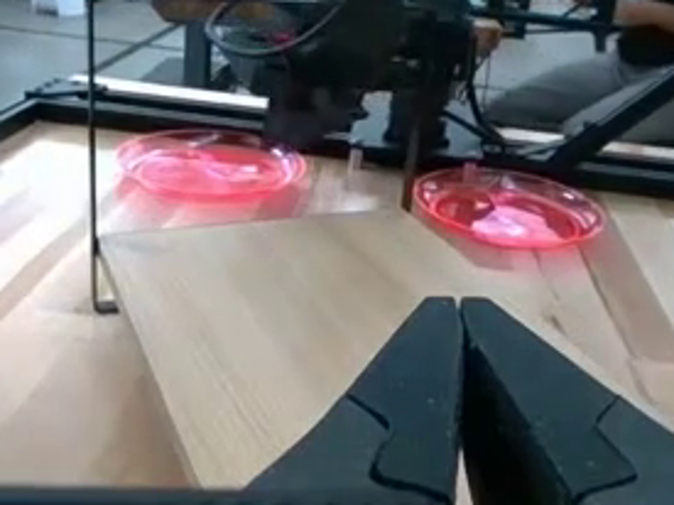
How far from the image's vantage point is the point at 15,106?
776 mm

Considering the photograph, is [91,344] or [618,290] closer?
[91,344]

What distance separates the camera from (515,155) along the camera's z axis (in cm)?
79.1

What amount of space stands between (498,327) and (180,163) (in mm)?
649

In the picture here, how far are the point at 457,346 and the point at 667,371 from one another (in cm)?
43.6

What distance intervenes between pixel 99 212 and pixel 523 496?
0.581m

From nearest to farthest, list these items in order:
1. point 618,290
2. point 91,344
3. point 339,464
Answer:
1. point 339,464
2. point 91,344
3. point 618,290

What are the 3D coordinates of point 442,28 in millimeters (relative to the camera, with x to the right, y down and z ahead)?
(89, -187, 647)

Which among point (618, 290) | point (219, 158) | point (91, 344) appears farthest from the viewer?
point (219, 158)

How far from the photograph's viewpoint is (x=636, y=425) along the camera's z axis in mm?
68

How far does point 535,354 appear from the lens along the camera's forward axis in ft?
0.273

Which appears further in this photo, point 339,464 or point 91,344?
point 91,344

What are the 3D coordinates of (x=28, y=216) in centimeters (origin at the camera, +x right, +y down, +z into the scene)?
(-22.2, -2.7, 59.0)

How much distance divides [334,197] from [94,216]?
216mm

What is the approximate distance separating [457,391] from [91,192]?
0.584 meters

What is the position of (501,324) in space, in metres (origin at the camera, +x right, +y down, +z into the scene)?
(0.020, 0.008, 0.094)

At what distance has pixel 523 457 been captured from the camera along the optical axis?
7.1 cm

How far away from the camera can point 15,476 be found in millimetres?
349

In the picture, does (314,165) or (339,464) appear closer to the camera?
(339,464)

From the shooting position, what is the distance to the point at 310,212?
0.658 meters

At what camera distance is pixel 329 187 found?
72.1 centimetres

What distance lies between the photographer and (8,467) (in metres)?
0.355

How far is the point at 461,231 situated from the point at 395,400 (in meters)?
0.575
